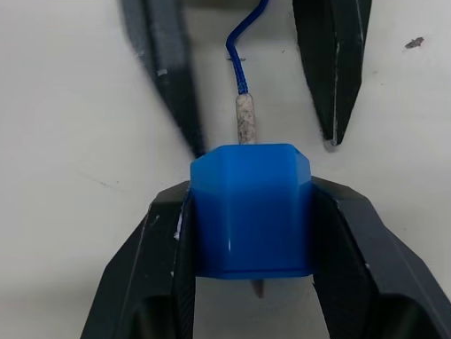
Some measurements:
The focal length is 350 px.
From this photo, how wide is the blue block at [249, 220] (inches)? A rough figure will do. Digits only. 1
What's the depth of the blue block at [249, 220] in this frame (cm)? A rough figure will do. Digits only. 8
